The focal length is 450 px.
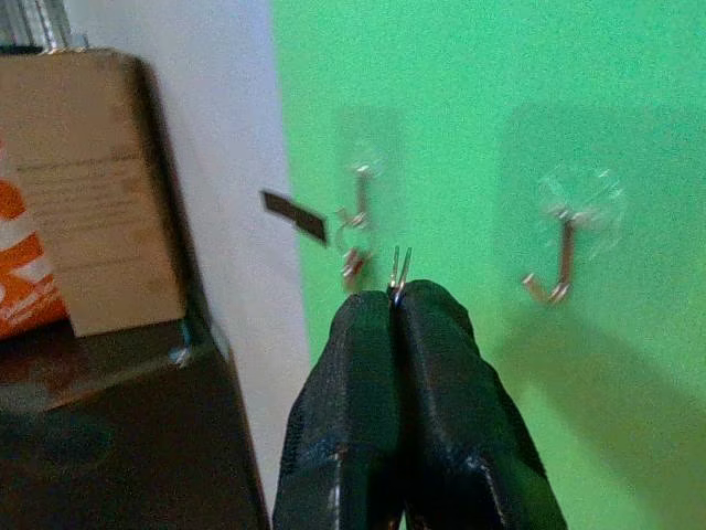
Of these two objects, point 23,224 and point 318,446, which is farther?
point 23,224

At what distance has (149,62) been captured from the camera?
0.602m

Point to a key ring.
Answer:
[353,263]

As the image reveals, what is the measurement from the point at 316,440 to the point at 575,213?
0.279 feet

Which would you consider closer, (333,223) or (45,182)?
(333,223)

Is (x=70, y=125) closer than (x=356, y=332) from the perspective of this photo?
No

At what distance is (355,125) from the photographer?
18.8cm

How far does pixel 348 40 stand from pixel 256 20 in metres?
0.113

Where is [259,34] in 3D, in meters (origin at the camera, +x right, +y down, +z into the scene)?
(-0.054, -0.132, 0.260)

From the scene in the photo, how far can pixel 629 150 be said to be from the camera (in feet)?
0.311

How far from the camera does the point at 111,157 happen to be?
1.960 ft

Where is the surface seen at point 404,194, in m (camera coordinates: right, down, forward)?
(0.020, -0.025, 0.171)

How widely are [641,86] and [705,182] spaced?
2.3 centimetres

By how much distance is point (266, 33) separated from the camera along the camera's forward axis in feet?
0.826

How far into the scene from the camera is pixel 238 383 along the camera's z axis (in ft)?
2.124

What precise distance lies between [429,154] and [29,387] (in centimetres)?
65.4

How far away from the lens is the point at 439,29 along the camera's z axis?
133 mm

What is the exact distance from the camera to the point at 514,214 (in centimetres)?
12.5
